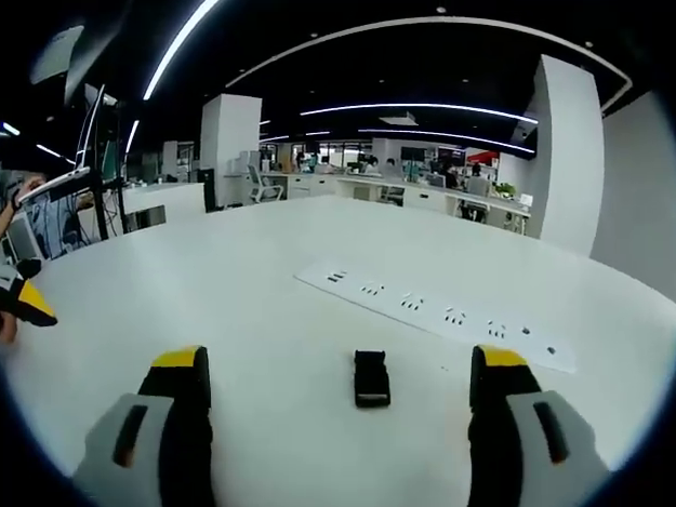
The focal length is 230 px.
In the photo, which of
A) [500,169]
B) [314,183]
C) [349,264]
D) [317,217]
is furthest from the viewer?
[500,169]

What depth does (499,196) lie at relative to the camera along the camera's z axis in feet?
9.604

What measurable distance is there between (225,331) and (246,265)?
124 mm

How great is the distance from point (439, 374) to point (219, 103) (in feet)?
16.953

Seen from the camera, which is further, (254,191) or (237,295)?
(254,191)

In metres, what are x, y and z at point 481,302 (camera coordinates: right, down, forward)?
(0.152, 0.052, 0.205)

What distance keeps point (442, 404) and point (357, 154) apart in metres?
4.916

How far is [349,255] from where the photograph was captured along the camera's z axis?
0.310 metres

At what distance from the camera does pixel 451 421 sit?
0.292ft

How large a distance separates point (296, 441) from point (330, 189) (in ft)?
8.315

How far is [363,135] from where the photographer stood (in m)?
4.368

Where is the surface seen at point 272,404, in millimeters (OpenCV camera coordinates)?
(-36, 82, 101)

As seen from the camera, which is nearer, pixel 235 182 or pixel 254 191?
pixel 254 191

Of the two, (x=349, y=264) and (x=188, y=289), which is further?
(x=349, y=264)

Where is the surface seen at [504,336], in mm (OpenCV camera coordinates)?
(144, 72, 151)

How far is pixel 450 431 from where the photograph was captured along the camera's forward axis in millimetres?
82

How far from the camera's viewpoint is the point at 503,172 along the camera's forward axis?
151.68 inches

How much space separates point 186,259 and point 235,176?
4.119 metres

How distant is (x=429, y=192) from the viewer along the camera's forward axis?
5.847ft

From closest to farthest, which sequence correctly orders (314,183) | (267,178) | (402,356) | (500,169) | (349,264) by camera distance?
(402,356)
(349,264)
(314,183)
(267,178)
(500,169)

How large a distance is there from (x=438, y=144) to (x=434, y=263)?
4953mm

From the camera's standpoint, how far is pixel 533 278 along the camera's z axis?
0.260 metres

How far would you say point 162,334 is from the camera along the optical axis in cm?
13.4
